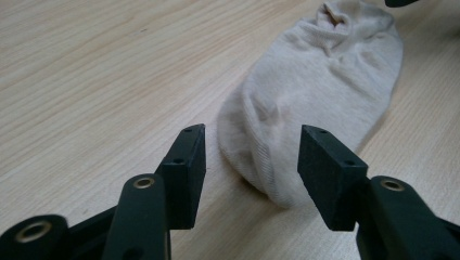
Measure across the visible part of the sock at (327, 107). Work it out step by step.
Actual size ≈ 8.9 cm
Edges: (260, 60), (368, 136)
Size in the image = sqrt((368 - 260)^2 + (136 - 60)^2) = 132 px
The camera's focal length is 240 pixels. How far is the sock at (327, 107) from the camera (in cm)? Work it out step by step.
Distance from the camera = focal length * actual size / size in the image = 240 * 8.9 / 132 = 16.2 cm
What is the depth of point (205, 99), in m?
0.16
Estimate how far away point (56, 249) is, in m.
0.05
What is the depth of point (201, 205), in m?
0.13
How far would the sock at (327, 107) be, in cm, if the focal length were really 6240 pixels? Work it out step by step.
Distance from the camera = focal length * actual size / size in the image = 6240 * 8.9 / 132 = 420.7 cm
